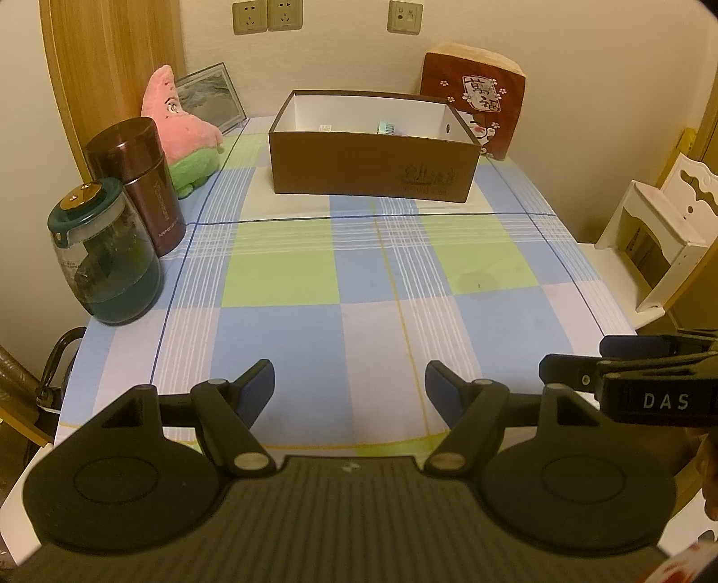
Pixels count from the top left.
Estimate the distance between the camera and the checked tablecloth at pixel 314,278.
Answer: 0.434 m
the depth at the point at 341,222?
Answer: 0.513 m
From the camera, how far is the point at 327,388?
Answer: 0.329 m
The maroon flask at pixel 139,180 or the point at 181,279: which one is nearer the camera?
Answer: the maroon flask at pixel 139,180
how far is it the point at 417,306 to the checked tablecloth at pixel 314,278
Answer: 0.136 m
